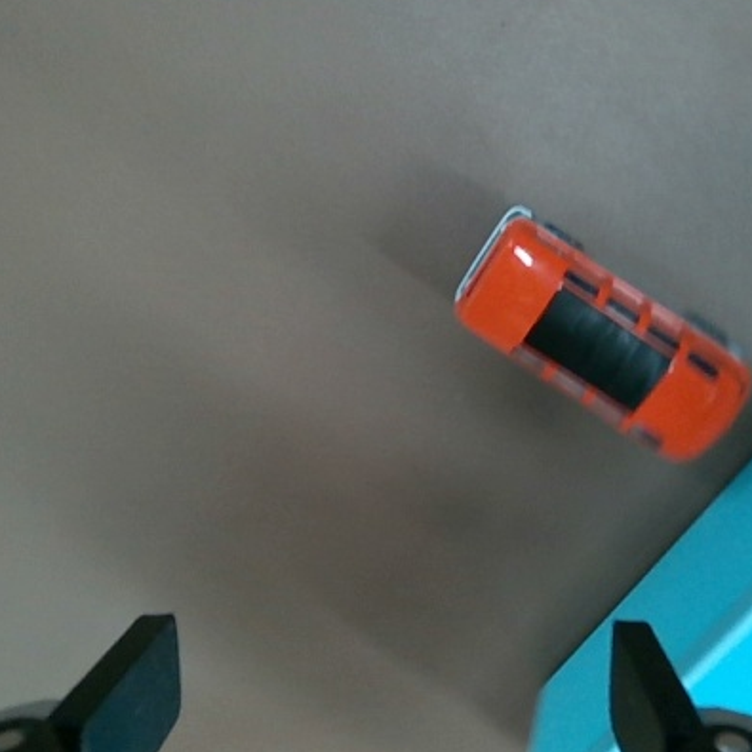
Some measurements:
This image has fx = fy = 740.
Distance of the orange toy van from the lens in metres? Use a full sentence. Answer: The orange toy van has a depth from the camera of 0.270 metres.
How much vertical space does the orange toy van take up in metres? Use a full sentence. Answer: The orange toy van stands 0.059 metres high.
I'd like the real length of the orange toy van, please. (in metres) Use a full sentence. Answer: Judging from the image, the orange toy van is about 0.114 metres long.
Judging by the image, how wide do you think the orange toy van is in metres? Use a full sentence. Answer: The estimated width of the orange toy van is 0.050 metres.
